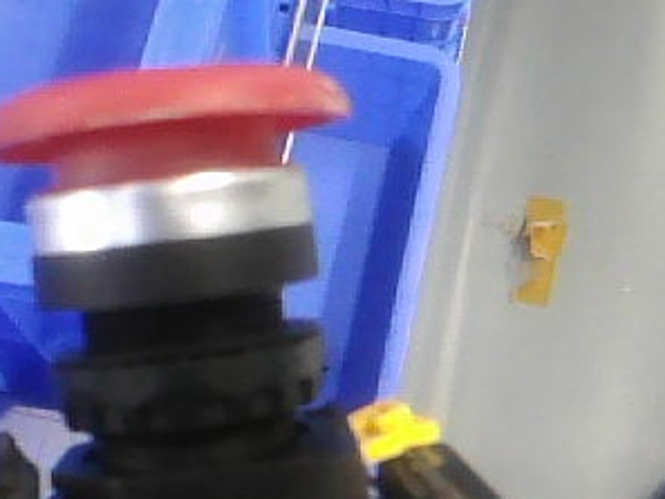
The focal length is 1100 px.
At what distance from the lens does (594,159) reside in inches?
52.45

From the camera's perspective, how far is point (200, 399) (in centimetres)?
10.7

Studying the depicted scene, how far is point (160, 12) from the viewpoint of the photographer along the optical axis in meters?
0.28

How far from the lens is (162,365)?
10.6cm

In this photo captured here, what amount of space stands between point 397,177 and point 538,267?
0.980 ft

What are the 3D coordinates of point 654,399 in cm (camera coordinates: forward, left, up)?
(120.7, -33.6, -15.8)

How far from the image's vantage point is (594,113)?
1356 millimetres

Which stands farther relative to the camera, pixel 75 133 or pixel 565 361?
pixel 565 361

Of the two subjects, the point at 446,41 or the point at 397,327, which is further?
the point at 446,41

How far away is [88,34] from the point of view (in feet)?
1.53

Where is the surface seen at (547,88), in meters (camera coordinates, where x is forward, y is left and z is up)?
(1.374, -0.257, 0.194)

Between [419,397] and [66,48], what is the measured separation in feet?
2.72

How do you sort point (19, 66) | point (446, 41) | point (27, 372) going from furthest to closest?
point (446, 41) > point (19, 66) > point (27, 372)

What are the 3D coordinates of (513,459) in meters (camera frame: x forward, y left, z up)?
(1.190, -0.189, -0.222)

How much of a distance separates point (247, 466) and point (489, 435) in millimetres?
1124

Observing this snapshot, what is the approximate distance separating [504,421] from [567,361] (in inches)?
3.83

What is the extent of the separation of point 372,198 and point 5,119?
95.5 cm

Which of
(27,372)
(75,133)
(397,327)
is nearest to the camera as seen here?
(75,133)

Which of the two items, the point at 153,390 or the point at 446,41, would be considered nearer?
the point at 153,390

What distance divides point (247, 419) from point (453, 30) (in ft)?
3.00

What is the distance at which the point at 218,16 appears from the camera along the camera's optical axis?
0.909 feet

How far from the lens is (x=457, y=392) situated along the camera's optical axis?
1225 mm

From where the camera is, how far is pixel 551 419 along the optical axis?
1.21m
